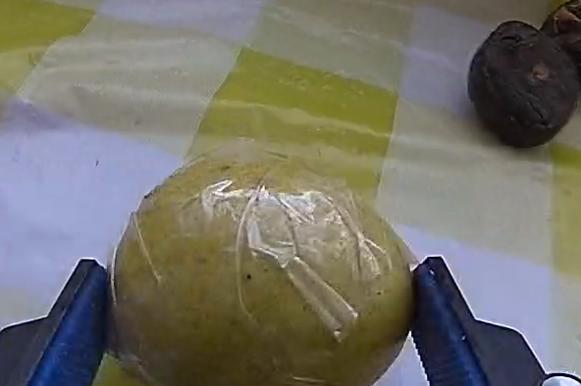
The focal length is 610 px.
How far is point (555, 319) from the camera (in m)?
0.151
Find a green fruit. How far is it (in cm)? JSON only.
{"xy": [264, 292], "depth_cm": 9.6}
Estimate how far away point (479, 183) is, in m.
0.183
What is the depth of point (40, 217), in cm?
15.5
